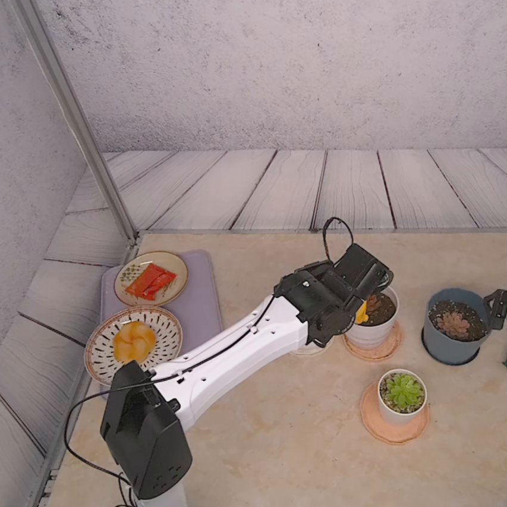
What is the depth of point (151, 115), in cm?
101.2
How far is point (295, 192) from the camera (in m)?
1.17
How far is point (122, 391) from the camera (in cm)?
45.3
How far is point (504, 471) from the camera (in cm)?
83.3
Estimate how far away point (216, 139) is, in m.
1.06
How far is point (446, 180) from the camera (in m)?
1.15
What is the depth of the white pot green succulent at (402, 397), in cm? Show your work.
Opposite edges: (377, 397), (427, 397)
Actual size ≈ 9.3 cm
Size in the image = 427 − 377 = 50 px
Focal length ≈ 450 px
Distance from the camera = focal length × actual size / size in the image = 450 × 9.3 / 50 = 83.7 cm
